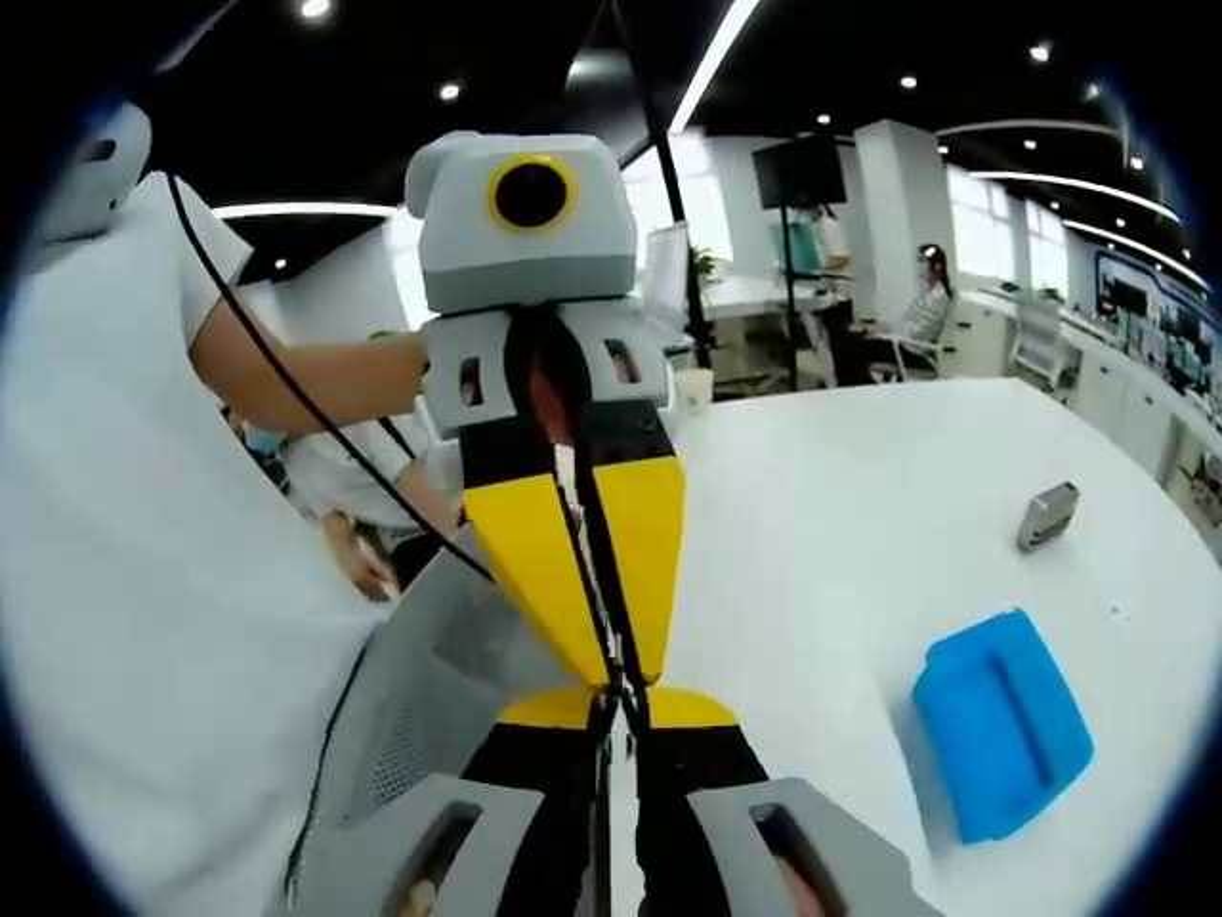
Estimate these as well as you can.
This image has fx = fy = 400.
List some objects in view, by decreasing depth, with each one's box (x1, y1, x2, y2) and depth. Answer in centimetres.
- green potted plant: [693, 246, 720, 288]; 275.8 cm
- white office chair: [871, 302, 957, 384]; 168.1 cm
- white cup: [674, 369, 714, 413]; 68.4 cm

